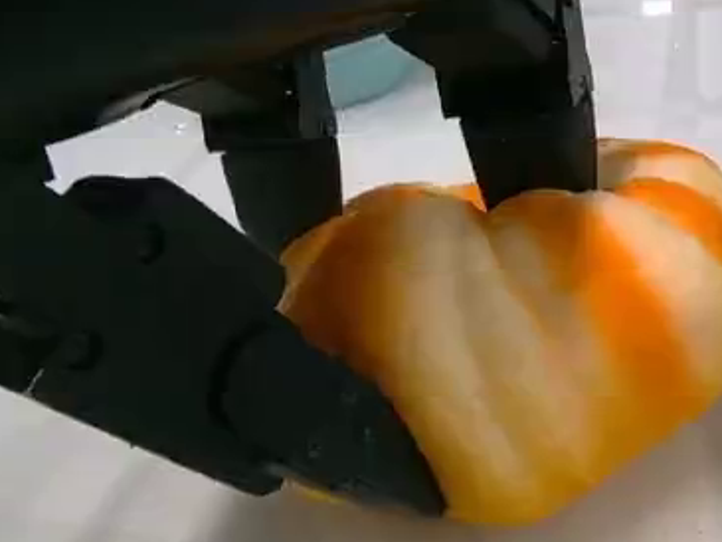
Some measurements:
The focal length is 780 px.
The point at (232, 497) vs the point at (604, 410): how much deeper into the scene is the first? Around 4.9 centimeters.
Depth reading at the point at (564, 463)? Around 12.6 centimeters.
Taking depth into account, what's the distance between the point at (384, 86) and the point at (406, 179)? Around 7.3 centimeters.
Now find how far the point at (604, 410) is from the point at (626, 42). Around 22.5 centimeters.
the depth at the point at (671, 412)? Around 13.1 centimeters.
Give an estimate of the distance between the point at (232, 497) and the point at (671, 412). Around 9.5 centimeters.
